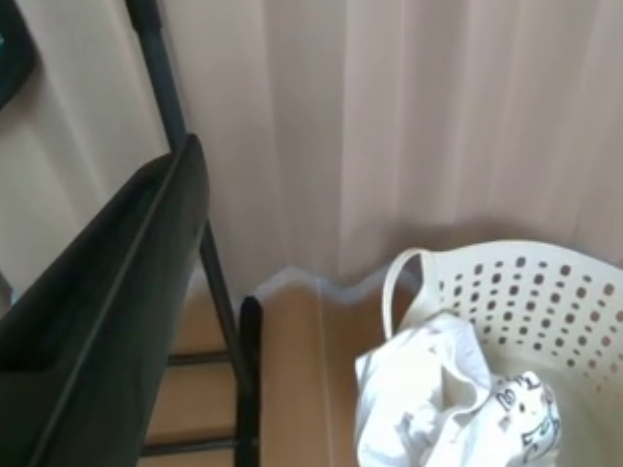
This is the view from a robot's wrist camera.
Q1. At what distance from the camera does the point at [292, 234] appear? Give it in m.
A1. Roughly 1.255 meters.

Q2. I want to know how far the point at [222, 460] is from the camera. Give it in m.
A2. The point at [222, 460] sits about 1.116 meters away.

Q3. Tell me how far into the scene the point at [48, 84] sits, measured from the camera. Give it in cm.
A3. 89.9 centimeters.

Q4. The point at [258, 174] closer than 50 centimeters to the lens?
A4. no

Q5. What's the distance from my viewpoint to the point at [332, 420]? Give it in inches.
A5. 45.2 inches or so.

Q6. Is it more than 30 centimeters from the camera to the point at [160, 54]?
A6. yes

